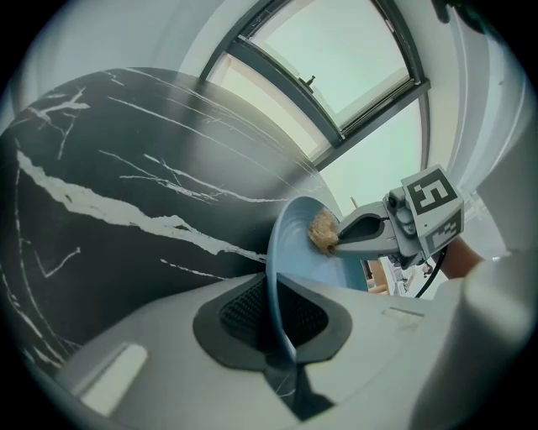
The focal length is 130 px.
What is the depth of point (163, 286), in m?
0.060
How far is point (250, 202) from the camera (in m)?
0.151
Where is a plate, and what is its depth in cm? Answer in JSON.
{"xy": [290, 243], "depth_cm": 14.9}
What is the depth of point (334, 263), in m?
0.195
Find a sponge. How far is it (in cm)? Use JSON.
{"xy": [322, 231], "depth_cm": 18.0}
